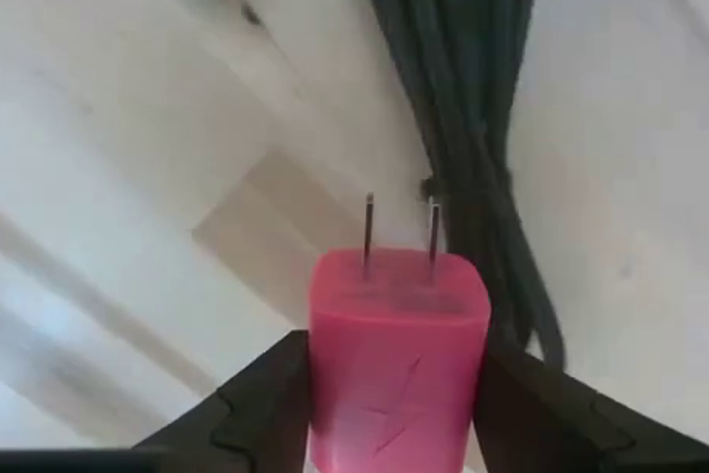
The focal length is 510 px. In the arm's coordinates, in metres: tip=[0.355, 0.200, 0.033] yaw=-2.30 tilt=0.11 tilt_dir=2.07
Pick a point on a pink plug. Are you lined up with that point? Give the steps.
Pink plug: at (399, 305)
Spot straight below the gripper: (391, 347)
Gap right in the picture: about 0.000 m
Gap up in the picture: about 0.018 m
Picture right, in the arm's axes = (cos(yaw), sin(yaw)) = (cos(-2.30), sin(-2.30)) = (-0.666, -0.746)
Picture up, in the arm's axes = (-sin(yaw), cos(yaw)) = (0.746, -0.666)
Move = gap right * picture right + gap up * picture up = 0.000 * (-0.666, -0.746) + 0.018 * (0.746, -0.666) = (0.013, -0.012) m
Goal = tip + move = (0.355, 0.200) + (0.013, -0.012) = (0.368, 0.188) m
Length of the move = sqrt(0.013^2 + (-0.012)^2) = 0.018 m
Lined up (within 0.02 m)? 0.018 < 0.02, so yes
